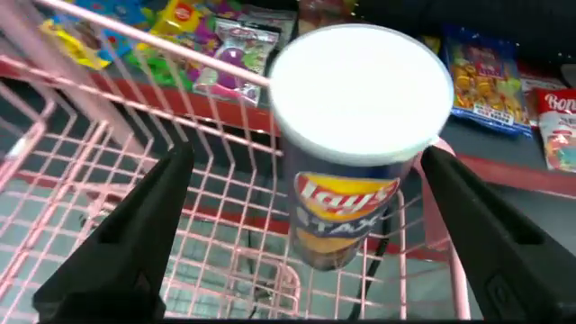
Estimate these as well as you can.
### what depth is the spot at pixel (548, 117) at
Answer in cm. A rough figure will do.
approximately 52 cm

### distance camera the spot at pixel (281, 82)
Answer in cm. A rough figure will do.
approximately 11 cm

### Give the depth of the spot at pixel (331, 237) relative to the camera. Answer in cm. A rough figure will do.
approximately 17 cm

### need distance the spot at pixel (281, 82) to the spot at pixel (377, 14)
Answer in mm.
approximately 583 mm

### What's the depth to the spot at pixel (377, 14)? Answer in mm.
approximately 593 mm

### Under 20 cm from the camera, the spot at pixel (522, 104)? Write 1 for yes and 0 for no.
0

